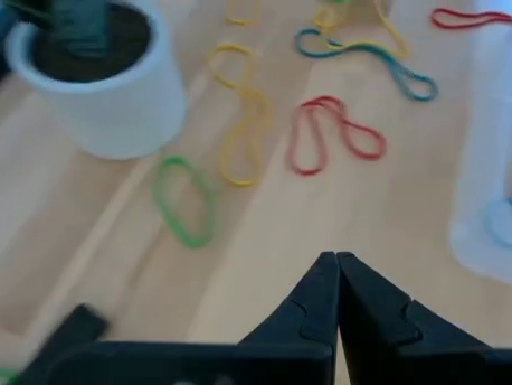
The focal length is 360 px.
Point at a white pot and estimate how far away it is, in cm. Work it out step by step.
Position in the image: (123, 112)
Edges: (42, 97), (178, 70)
Span in the image = √((178 − 42)² + (97 − 70)²) = 139 px
True span ≈ 8.8 cm
Depth = focal length × true span ÷ span in the image = 360 × 8.8 ÷ 139 = 22.8 cm
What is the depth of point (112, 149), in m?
0.265
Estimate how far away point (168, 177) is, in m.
0.271
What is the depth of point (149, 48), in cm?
23.5
